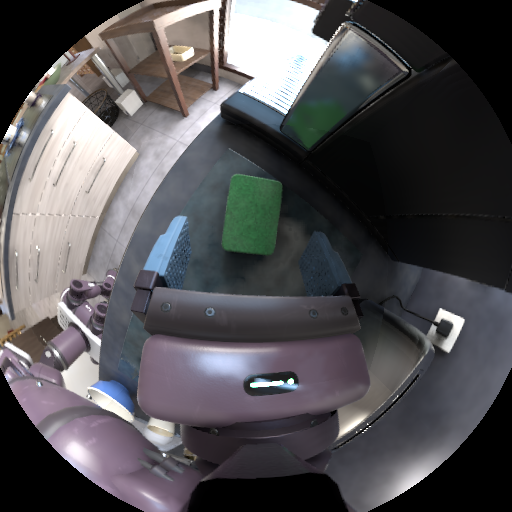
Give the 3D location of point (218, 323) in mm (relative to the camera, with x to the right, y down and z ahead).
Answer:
(-14, 25, 57)

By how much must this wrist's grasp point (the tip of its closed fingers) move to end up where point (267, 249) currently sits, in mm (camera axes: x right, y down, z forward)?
(19, 3, 73)

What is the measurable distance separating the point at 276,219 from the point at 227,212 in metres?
0.060

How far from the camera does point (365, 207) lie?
0.205m

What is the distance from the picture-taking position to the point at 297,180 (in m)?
0.233

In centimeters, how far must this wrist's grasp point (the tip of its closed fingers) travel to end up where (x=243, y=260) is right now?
10.6

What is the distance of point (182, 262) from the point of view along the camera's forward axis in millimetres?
109

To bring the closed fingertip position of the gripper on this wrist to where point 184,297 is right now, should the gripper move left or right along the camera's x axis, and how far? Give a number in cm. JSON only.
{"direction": "left", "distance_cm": 2.4}

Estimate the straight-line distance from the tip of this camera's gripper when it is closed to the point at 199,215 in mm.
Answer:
120

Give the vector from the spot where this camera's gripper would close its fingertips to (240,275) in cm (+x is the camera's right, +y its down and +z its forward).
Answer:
(-1.7, 3.9, 10.6)

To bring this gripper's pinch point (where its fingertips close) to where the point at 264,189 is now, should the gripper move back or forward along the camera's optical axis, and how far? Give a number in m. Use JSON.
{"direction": "forward", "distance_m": 0.062}

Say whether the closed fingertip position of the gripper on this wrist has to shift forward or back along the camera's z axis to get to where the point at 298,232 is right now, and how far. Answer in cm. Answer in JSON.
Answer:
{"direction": "forward", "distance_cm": 10.9}

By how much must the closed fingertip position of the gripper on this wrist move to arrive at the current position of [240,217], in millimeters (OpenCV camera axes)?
(-13, -34, 63)

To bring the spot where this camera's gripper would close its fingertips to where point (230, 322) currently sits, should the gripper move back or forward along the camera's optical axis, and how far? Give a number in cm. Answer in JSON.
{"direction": "back", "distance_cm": 7.2}

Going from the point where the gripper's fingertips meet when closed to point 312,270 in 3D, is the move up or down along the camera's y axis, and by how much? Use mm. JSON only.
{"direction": "down", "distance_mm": 22}

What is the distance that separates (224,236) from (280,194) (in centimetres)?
8.6

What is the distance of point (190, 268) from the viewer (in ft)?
0.736

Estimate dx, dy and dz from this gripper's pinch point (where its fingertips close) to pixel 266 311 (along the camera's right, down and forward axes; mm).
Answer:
(9, 33, -66)

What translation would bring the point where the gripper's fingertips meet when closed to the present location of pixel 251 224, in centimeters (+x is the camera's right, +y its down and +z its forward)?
(-0.1, -2.6, 6.6)

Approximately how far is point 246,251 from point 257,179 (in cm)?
8.9
